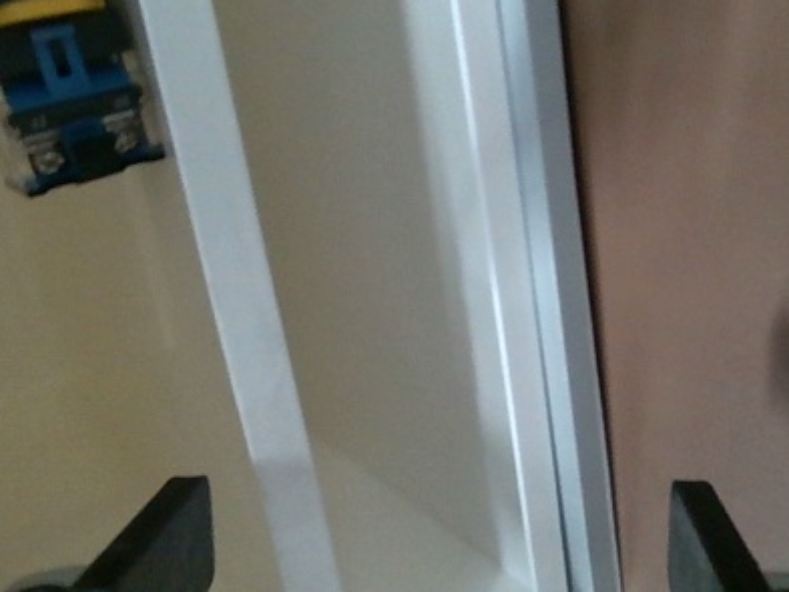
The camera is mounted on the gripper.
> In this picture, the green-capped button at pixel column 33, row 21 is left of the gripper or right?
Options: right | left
left
